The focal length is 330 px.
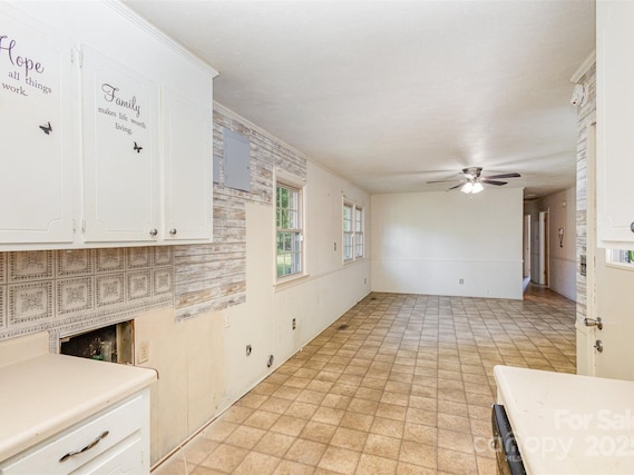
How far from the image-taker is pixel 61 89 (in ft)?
4.04

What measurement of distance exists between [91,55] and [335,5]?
1.06 metres

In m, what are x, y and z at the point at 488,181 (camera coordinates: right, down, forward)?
(2.65, -0.86, 5.17)

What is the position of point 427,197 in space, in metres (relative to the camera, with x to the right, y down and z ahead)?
(2.65, -0.96, 8.03)

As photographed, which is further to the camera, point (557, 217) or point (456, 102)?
point (557, 217)

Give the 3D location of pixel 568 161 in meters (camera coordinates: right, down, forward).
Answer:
(3.52, -1.06, 4.69)

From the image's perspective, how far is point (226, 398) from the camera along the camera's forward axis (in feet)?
9.18

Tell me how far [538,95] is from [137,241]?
2.90 meters

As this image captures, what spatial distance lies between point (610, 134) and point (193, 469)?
272 cm

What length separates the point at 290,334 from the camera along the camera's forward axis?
3.98 meters

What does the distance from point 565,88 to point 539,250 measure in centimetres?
845

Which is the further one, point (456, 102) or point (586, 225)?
point (456, 102)

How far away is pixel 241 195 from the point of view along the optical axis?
2.98 metres

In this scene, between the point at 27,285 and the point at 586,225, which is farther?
the point at 586,225

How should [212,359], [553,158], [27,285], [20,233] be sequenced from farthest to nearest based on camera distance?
1. [553,158]
2. [212,359]
3. [27,285]
4. [20,233]

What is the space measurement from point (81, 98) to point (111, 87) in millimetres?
171

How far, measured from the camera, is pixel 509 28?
5.54 feet

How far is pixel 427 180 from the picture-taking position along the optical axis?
6354 millimetres

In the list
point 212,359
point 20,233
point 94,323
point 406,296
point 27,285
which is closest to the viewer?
point 20,233

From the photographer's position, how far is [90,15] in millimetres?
1350

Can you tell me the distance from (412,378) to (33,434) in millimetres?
3194

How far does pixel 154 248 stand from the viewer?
6.85ft

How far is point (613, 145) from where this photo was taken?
1.14 metres
